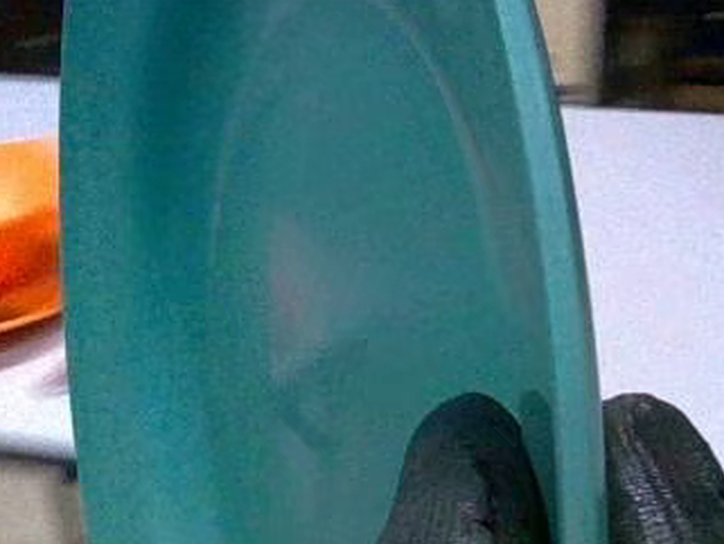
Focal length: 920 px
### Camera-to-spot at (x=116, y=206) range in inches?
8.3 inches

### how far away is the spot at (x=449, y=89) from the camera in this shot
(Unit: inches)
4.2 inches

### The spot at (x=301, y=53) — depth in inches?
5.8 inches

